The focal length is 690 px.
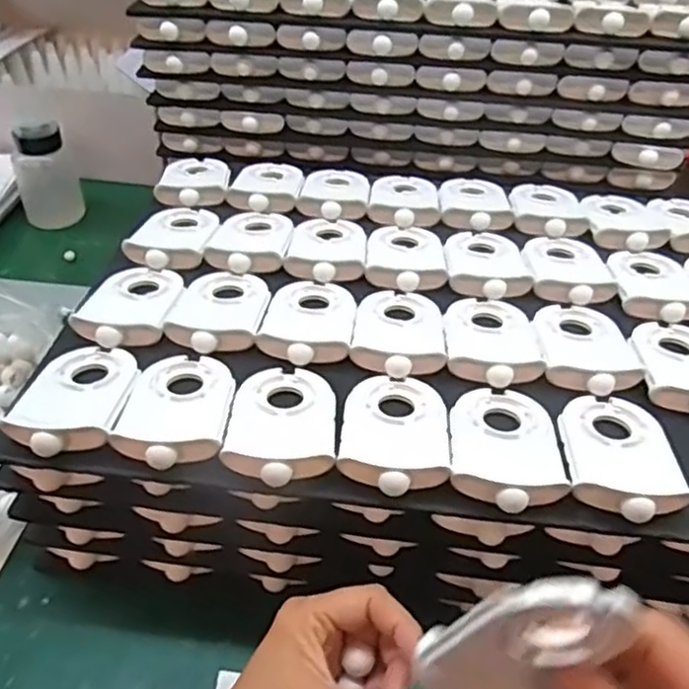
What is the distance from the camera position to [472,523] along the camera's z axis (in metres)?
0.373

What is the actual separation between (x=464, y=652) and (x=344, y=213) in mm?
393

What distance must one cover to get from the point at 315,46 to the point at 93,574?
438mm

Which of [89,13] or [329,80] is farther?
[89,13]

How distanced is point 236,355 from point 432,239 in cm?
19.7

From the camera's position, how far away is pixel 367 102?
622 millimetres

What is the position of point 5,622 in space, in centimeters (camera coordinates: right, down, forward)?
(-20.2, 16.6, 41.3)

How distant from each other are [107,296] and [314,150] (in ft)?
0.927

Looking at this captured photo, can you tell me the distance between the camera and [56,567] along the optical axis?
0.439 meters

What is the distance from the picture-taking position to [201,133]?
671 millimetres

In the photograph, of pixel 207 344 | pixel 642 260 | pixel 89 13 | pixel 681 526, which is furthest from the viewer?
pixel 89 13

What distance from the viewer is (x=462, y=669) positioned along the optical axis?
0.854 feet

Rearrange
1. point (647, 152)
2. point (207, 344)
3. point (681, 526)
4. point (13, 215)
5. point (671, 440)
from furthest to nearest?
point (13, 215) > point (647, 152) > point (207, 344) > point (671, 440) > point (681, 526)

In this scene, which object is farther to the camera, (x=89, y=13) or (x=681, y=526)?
(x=89, y=13)

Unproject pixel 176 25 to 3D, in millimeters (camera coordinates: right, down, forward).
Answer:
(-143, -271, 587)

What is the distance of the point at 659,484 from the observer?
356 millimetres

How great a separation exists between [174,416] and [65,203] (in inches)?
19.71

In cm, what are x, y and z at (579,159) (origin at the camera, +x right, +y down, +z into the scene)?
(21.5, -16.9, 63.2)

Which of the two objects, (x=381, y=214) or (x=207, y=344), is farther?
(x=381, y=214)

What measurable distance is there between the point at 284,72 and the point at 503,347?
331 mm

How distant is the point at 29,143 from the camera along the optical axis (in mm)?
723

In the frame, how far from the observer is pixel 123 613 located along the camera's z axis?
42.3cm

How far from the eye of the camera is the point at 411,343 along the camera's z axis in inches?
17.57
